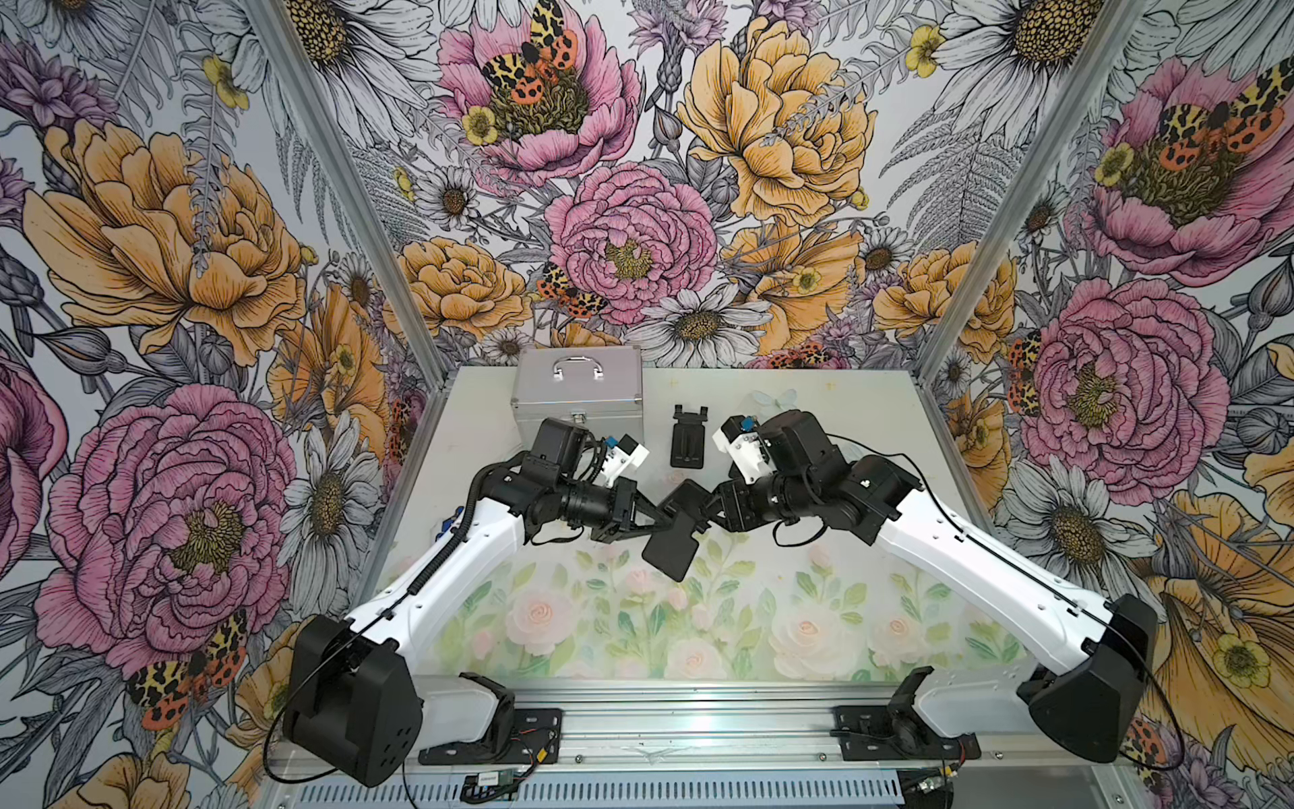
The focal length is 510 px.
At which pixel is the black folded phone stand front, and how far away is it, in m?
(688, 436), 1.029 m
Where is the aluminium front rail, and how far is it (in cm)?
(637, 735), 77.1 cm
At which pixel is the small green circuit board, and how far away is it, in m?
(503, 783), 0.715 m
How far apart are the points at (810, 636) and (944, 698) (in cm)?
27.1
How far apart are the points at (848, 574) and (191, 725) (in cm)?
95.1
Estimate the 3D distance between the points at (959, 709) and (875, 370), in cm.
86.2
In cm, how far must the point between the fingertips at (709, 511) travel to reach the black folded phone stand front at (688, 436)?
30.3
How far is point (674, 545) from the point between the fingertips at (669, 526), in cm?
2.9
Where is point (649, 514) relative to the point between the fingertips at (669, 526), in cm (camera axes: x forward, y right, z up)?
-0.7, -2.9, 1.8
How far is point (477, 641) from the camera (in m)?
0.85
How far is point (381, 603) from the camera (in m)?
0.45
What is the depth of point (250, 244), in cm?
70.5
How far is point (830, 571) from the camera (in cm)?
92.4
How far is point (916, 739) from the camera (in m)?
0.66
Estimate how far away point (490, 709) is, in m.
0.64
